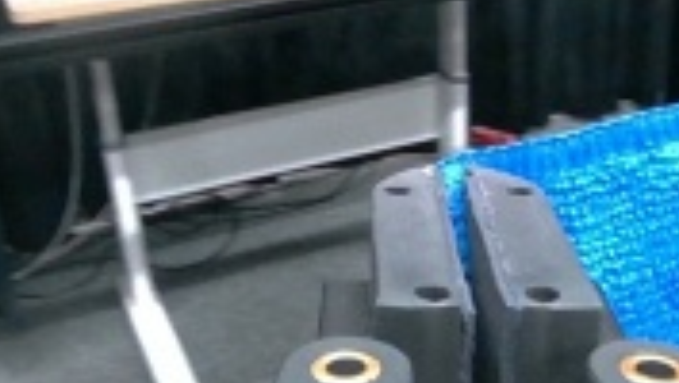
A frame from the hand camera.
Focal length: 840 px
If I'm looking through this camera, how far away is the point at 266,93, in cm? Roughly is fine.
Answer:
About 210 cm
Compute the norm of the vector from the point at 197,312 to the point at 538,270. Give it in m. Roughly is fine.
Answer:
About 1.71 m
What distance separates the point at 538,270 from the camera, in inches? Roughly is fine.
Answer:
About 3 in
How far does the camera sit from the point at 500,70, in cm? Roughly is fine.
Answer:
About 240 cm
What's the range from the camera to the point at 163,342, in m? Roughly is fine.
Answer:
About 1.62 m
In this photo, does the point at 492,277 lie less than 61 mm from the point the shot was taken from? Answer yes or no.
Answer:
No
